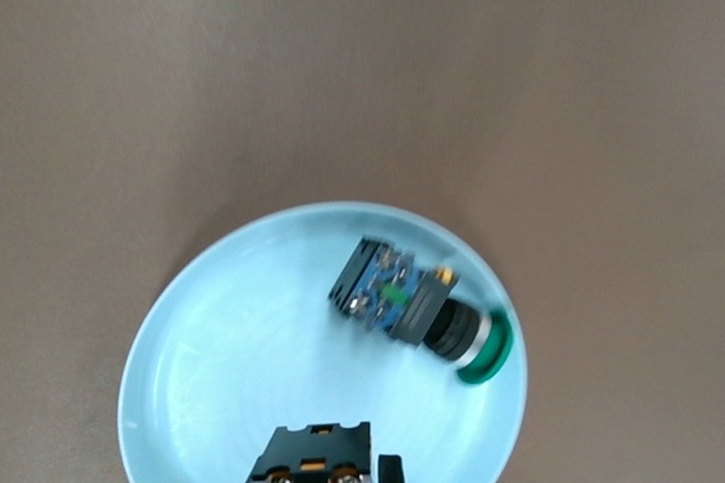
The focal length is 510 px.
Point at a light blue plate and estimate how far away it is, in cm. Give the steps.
Location: (242, 352)
Opposite edges: (123, 376), (525, 355)
Size in pixels = √((525 - 123)² + (376 - 355)²) = 403 px
Physical size ≈ 17.7 cm
Distance = focal length · physical size / size in pixels = 510 · 17.7 / 403 = 22.4 cm
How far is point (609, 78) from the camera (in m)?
0.24
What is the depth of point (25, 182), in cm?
19.3
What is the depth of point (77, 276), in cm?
20.5
